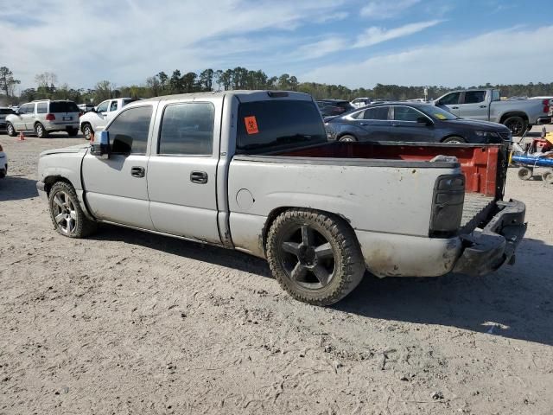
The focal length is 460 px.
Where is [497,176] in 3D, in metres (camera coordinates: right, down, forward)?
(2.12, -0.29, 4.45)

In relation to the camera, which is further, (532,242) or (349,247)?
(532,242)

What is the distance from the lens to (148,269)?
4848mm

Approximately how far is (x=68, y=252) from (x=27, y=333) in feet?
6.32

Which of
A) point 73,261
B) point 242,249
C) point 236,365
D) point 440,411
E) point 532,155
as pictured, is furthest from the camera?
point 532,155

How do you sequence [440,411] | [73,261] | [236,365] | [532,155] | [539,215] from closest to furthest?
[440,411], [236,365], [73,261], [539,215], [532,155]

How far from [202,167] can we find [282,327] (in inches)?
64.2

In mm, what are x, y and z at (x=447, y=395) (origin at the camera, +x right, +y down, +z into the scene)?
(1020, 1123, 2768)

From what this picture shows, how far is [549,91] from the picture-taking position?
6644 cm

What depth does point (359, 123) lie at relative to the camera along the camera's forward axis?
1181 centimetres

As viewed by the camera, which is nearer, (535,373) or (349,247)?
(535,373)

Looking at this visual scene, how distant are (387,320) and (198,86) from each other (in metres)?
45.5

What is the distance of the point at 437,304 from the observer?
3957mm

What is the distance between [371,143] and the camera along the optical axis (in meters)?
5.39

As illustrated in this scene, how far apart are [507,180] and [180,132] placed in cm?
754

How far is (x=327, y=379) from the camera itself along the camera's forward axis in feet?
9.62

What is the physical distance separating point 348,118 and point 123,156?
8.06 meters

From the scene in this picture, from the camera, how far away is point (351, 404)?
2703 mm

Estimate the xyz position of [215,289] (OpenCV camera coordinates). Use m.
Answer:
(-0.57, 0.76, 4.31)

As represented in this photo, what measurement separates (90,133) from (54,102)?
2.64 m

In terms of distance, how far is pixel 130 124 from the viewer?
5012 millimetres

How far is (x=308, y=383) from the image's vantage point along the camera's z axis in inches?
114

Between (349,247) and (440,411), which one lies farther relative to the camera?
(349,247)
